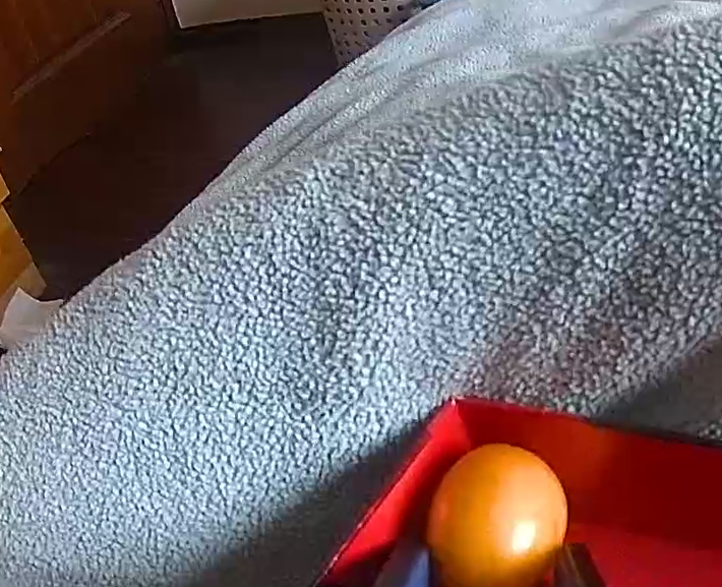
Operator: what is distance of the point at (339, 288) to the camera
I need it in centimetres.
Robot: 16.6
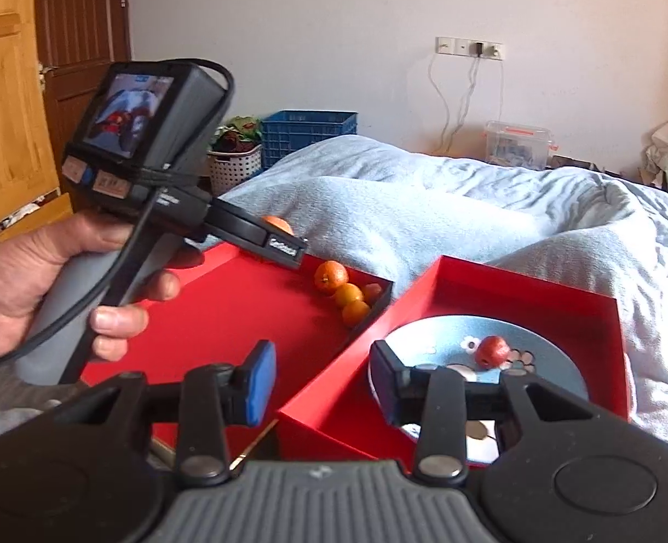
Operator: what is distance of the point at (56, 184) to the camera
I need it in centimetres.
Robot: 142.5
